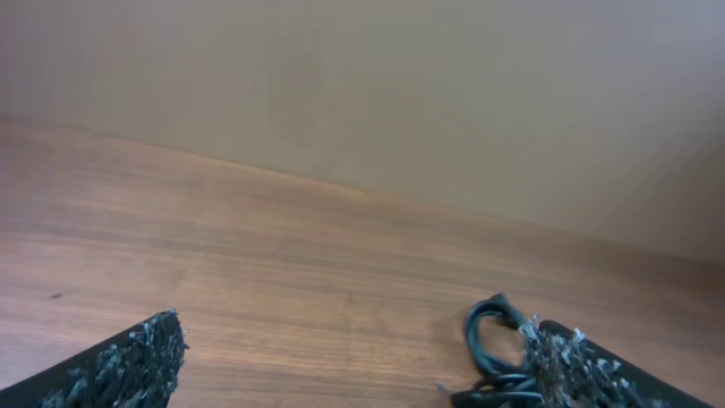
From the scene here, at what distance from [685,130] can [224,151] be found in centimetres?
81.0

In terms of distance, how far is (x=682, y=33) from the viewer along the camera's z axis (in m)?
0.575

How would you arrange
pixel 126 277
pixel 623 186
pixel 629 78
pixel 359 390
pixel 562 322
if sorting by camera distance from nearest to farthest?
1. pixel 359 390
2. pixel 126 277
3. pixel 562 322
4. pixel 629 78
5. pixel 623 186

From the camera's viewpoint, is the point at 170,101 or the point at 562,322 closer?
the point at 562,322

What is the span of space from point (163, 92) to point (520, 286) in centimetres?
59.1

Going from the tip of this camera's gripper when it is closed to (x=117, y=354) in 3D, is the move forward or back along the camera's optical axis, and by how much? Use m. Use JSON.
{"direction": "back", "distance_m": 0.025}

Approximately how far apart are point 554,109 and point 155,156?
64.0 cm

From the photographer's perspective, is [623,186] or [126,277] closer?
[126,277]

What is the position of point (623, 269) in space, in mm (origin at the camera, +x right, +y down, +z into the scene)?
(471, 116, 658)

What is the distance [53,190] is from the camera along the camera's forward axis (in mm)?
409

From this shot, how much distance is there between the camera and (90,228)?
0.374 metres

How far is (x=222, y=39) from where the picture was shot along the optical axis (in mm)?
520

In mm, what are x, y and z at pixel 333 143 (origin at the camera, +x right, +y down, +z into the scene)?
(-49, -102, 608)

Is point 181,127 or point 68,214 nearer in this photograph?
point 68,214

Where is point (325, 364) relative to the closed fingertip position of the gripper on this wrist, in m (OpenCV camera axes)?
(-0.031, 0.101, 0.215)

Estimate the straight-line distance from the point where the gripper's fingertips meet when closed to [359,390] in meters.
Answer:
0.233

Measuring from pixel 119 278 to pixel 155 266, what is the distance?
1.25 inches

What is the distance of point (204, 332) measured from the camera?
30.4cm

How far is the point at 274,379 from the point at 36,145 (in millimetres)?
465

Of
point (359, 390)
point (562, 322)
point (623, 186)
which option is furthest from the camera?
point (623, 186)

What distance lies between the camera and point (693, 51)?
590 mm

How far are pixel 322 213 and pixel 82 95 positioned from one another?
396 millimetres

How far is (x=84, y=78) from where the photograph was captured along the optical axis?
1.727ft

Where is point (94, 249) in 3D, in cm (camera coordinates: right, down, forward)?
(-25.8, 4.3, 34.9)

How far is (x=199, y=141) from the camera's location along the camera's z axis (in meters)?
0.584

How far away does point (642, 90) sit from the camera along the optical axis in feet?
2.009

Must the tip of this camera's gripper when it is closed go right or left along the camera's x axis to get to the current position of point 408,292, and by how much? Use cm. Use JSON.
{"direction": "right", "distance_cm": 5.3}
